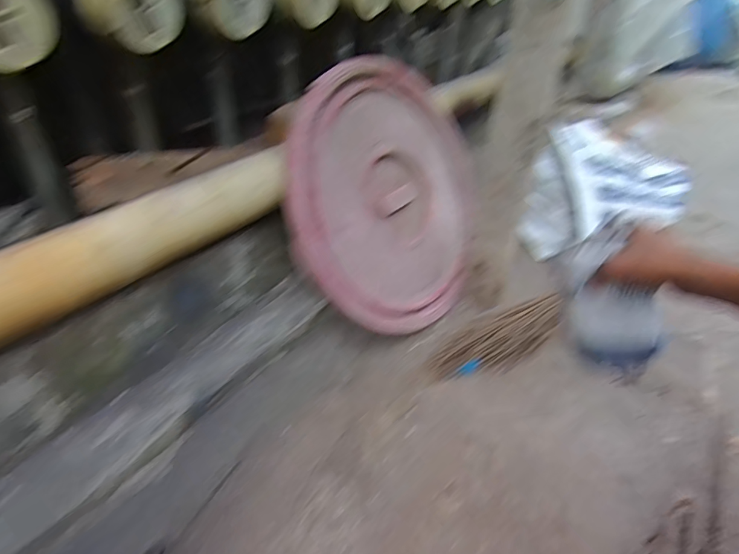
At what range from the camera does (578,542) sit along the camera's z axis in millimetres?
549

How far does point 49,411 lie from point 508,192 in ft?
2.31

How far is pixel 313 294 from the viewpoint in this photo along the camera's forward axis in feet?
2.23

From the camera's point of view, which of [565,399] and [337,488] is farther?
[565,399]

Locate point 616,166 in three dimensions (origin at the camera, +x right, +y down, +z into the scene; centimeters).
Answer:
(58.0, -25.8, 103.9)

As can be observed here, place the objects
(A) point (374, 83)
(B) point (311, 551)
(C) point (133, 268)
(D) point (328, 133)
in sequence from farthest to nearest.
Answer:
(A) point (374, 83), (D) point (328, 133), (B) point (311, 551), (C) point (133, 268)

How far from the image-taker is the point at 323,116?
2.170ft

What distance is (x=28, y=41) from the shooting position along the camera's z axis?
0.40m

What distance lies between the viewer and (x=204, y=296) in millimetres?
618

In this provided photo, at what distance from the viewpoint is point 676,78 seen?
158.4 cm

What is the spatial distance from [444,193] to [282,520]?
2.061 ft

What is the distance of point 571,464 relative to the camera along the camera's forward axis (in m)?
0.63

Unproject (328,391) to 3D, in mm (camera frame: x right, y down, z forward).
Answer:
(-64, 177, 681)

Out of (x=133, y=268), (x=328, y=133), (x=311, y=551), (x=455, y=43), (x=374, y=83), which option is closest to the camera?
(x=133, y=268)

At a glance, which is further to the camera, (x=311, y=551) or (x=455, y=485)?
(x=455, y=485)

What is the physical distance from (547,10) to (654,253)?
0.37m

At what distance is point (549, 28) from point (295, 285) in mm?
518

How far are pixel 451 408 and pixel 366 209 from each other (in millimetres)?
346

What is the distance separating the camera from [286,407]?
0.64 meters

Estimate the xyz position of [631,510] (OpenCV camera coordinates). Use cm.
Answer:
(34.2, 30.5, 58.0)

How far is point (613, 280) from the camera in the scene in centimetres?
49.9

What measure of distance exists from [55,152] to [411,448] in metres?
0.59

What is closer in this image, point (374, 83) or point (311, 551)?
point (311, 551)
